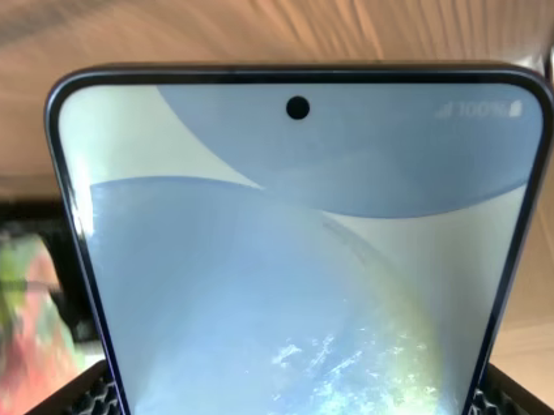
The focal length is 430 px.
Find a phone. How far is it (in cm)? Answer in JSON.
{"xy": [299, 200], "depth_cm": 6.8}
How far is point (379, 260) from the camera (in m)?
0.073
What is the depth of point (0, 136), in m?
0.266
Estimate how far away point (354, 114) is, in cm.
6.2
